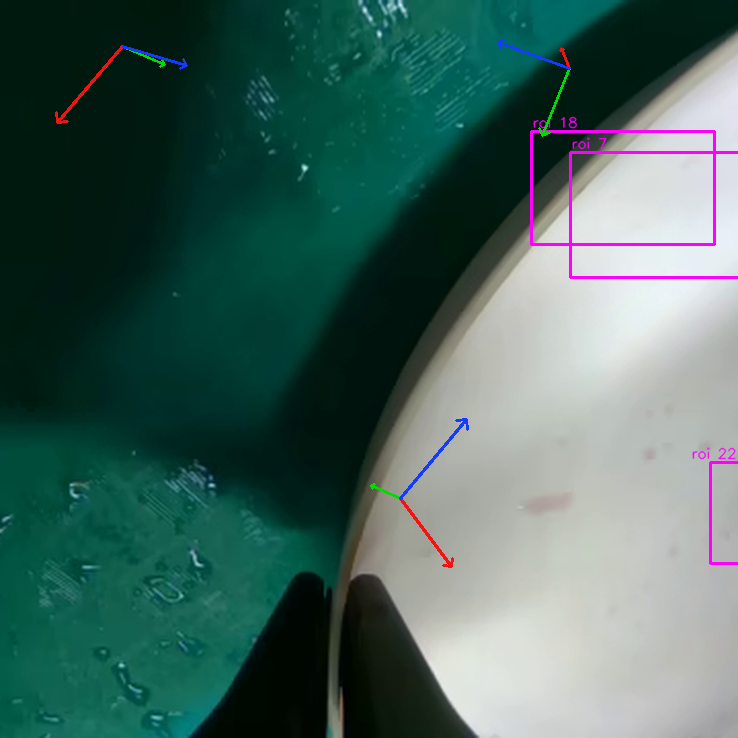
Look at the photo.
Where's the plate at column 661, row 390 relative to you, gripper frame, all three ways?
5.0 centimetres to the right, 2.5 centimetres up and 1.9 centimetres forward, gripper frame.

